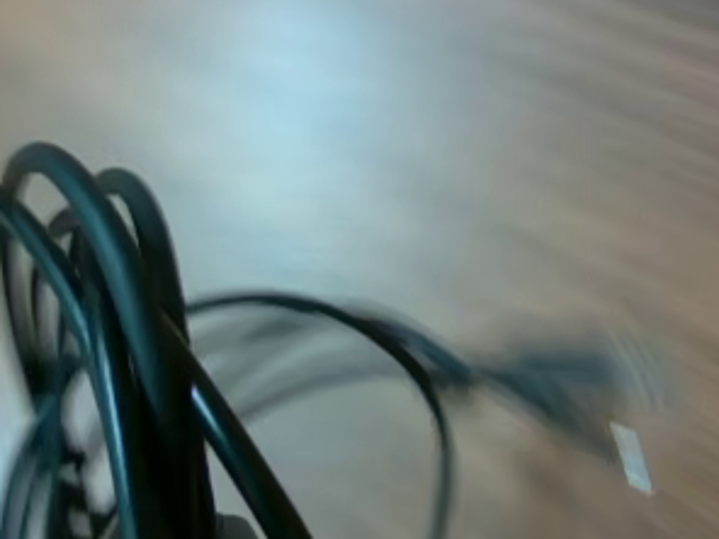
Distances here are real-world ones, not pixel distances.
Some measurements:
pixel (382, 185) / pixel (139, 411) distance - 0.261m
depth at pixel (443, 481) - 0.302m
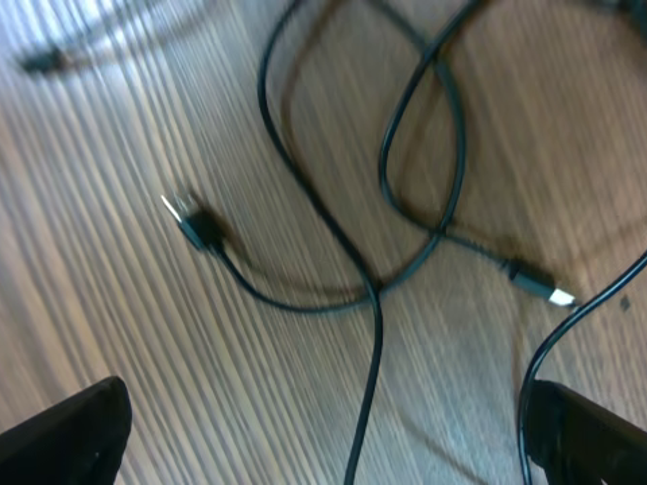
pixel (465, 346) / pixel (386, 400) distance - 0.045m
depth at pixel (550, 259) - 0.176m
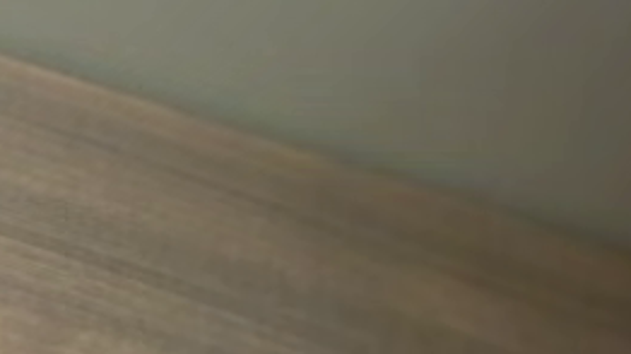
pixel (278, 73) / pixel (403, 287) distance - 0.207m
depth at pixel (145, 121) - 0.580m
